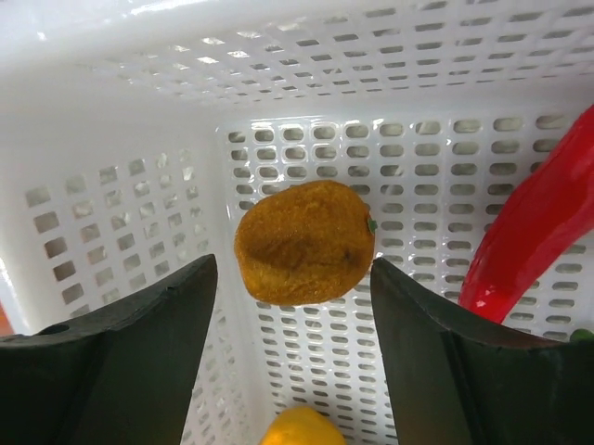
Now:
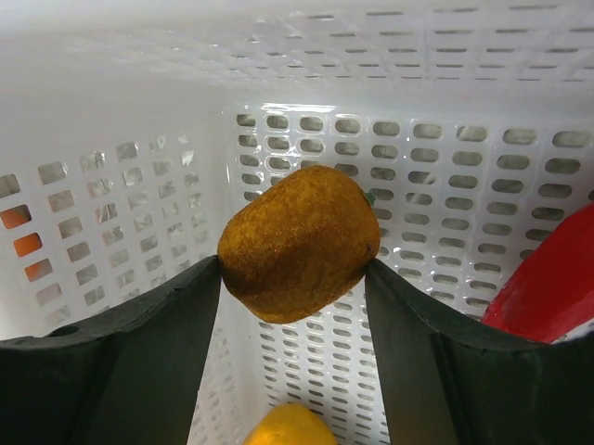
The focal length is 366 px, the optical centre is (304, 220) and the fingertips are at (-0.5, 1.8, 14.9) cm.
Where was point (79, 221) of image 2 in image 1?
[97, 227]
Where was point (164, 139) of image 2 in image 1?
[167, 157]
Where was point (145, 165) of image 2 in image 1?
[152, 179]
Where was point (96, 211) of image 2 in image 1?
[111, 220]
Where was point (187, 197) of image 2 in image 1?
[188, 208]
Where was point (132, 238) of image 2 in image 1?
[142, 245]
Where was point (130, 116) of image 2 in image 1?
[139, 136]
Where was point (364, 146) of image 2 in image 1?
[340, 148]
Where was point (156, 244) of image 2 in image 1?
[163, 251]
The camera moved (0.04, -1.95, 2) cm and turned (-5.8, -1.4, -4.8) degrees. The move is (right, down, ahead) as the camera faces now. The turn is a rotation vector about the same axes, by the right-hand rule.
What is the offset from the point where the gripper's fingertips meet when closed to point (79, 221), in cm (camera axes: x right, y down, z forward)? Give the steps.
In image 1: (97, 227)
Lens distortion: small
Corrected for the turn = (97, 227) rotated by (5.8, 1.4, 4.8) degrees = (109, 173)
Disparity in y = 173 − 221 = -48 px
Pixels from centre = 173 − 220 = -47 px
Depth = (focal length × move down − pixels from centre × move ahead) ÷ disparity = (366 × (-1.95) − (-47) × 2) ÷ (-48) = (-713.7 − (-94)) ÷ (-48) = -619.7 ÷ (-48) = 12.9 cm
Right of the camera = (x − centre x) × depth ÷ focal length = (79 − 304) × 12.9 ÷ 366 = -7.9 cm
Down from the camera = (y − centre y) × depth ÷ focal length = (221 − 220) × 12.9 ÷ 366 = 0.0 cm
Offset = (right, down, depth) − fingertips = (-7.9, 0.0, 12.9) − (-0.5, 1.8, 14.9) = (-7.4, -1.8, -2.0) cm
If I closed now, would that point be between the fingertips? no
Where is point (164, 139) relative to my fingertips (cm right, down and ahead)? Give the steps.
In image 1: (167, 157)
Lens distortion: small
Corrected for the turn = (167, 157) rotated by (5.8, 1.4, 4.8) degrees = (181, 108)
Disparity in y = 108 − 139 = -31 px
Pixels from centre = 108 − 220 = -112 px
Depth = (focal length × move down − pixels from centre × move ahead) ÷ disparity = (366 × (-1.95) − (-112) × 2) ÷ (-31) = (-713.7 − (-224)) ÷ (-31) = -489.7 ÷ (-31) = 15.8 cm
Right of the camera = (x − centre x) × depth ÷ focal length = (164 − 304) × 15.8 ÷ 366 = -6.0 cm
Down from the camera = (y − centre y) × depth ÷ focal length = (139 − 220) × 15.8 ÷ 366 = -3.5 cm
Offset = (right, down, depth) − fingertips = (-6.0, -3.5, 15.8) − (-0.5, 1.8, 14.9) = (-5.5, -5.3, 0.9) cm
If I closed now, would that point be between the fingertips? no
